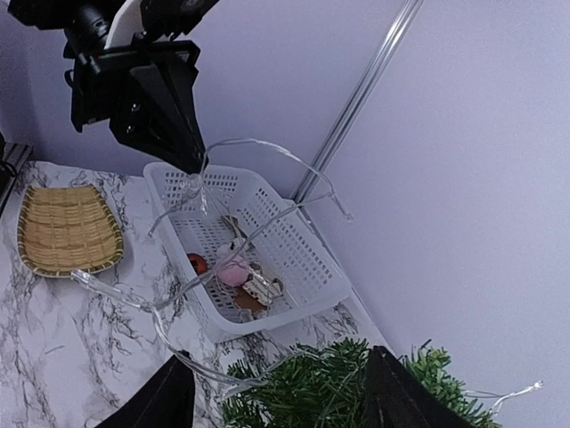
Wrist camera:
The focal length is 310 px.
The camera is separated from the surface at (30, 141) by 20.9 inches.
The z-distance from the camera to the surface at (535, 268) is 14.3 inches.
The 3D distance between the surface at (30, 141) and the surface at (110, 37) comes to 22.9 inches.
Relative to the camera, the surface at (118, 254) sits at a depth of 16.0 inches.
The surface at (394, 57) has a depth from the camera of 26.3 inches.
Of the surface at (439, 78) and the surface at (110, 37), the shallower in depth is the surface at (110, 37).
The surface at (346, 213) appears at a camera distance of 29.8 inches.
